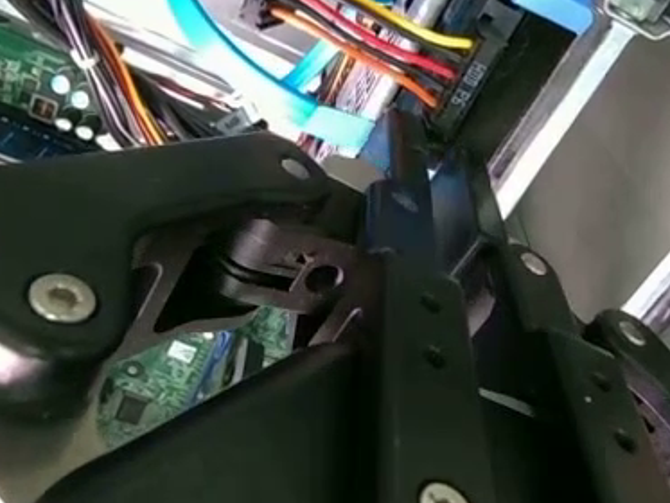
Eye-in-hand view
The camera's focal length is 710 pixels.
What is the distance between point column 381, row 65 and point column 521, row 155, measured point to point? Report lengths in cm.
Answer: 4.1 centimeters.
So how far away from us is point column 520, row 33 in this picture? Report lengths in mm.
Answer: 153 millimeters.
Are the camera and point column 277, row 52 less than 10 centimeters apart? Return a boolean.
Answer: False
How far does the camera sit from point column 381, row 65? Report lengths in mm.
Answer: 152 millimeters.
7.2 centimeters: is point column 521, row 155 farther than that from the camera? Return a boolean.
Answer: True
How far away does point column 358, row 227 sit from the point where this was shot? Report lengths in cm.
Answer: 11.7 centimeters.
